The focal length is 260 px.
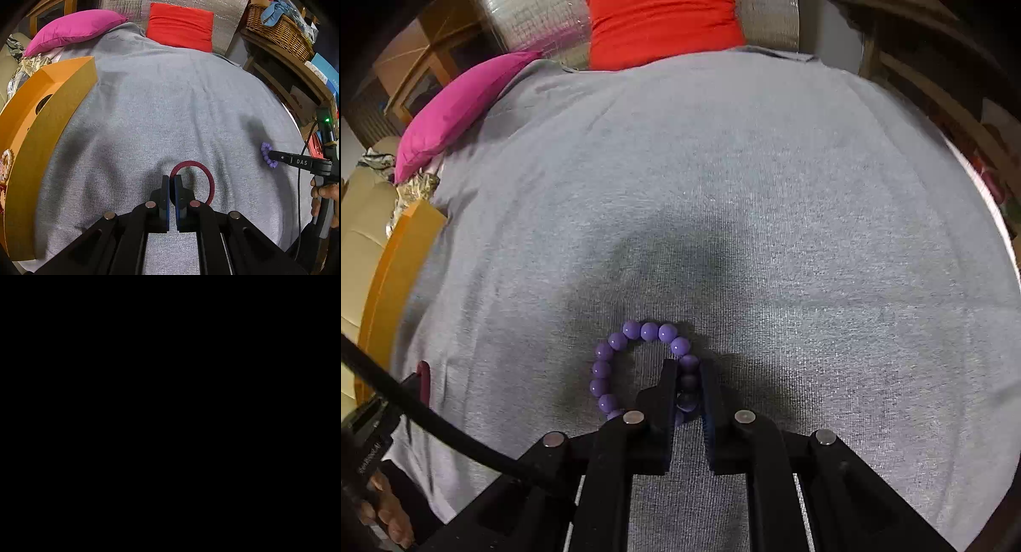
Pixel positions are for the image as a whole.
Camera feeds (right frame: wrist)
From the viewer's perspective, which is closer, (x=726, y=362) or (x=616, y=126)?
(x=726, y=362)

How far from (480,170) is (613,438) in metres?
0.472

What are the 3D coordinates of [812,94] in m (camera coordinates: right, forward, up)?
(0.149, 0.211, 0.241)

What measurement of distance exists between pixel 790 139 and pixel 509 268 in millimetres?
248

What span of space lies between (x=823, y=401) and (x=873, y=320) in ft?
0.167

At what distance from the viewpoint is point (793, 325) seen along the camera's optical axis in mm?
119

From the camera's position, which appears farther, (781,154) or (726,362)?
(781,154)

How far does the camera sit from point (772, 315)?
4.87 inches

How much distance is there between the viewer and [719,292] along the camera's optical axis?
0.441 ft

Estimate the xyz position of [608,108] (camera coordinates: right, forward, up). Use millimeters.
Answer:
(-95, 256, 238)

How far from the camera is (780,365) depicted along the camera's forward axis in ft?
0.367

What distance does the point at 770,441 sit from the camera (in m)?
0.062

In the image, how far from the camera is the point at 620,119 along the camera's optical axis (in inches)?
9.10

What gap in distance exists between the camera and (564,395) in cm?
12.6

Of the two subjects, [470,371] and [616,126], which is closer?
[470,371]

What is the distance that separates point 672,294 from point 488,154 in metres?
0.489

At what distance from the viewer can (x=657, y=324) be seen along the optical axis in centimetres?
13.2
